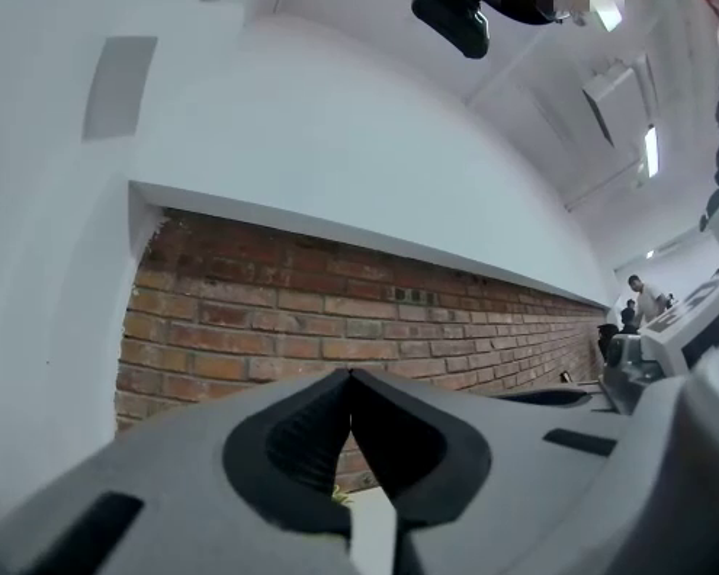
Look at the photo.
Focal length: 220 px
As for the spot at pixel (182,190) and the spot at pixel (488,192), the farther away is the spot at pixel (488,192).
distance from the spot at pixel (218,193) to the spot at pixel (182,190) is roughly 81 millimetres
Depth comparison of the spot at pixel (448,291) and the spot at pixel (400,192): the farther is the spot at pixel (448,291).
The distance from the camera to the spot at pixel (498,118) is 1558 millimetres.
